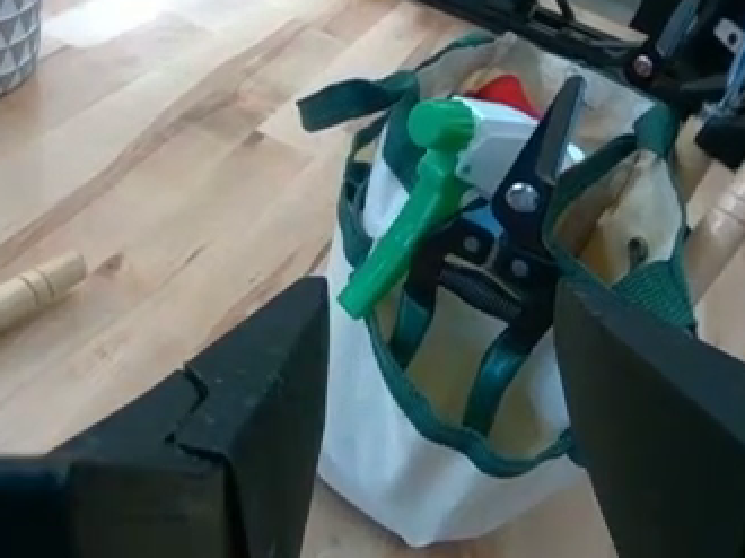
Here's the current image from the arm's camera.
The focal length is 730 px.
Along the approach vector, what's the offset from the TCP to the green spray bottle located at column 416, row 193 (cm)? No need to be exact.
~11 centimeters.
